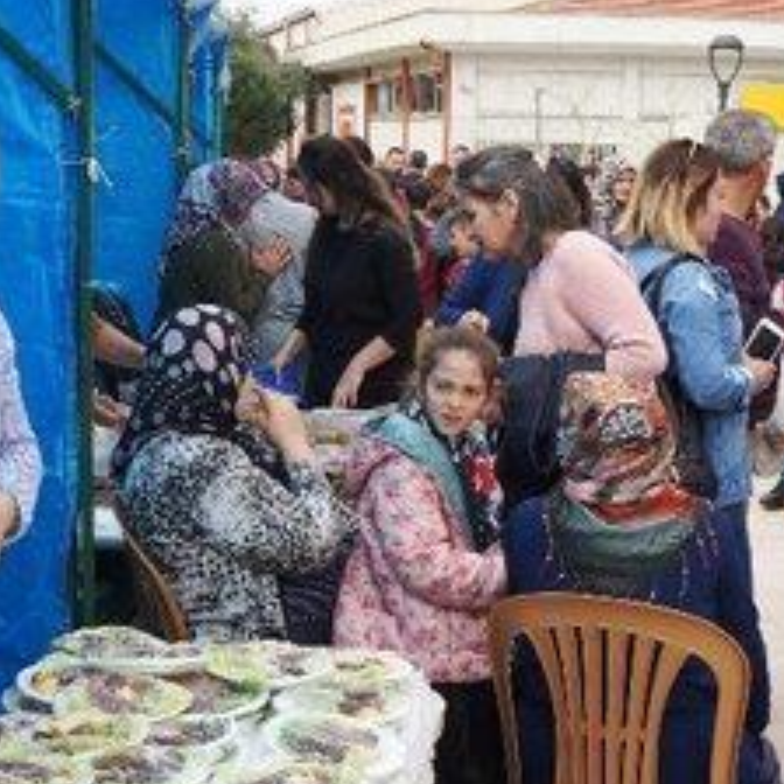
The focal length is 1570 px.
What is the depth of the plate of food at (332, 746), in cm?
268.6
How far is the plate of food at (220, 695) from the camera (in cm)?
292.4
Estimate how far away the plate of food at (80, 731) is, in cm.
267.6
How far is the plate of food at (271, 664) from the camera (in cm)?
309.8
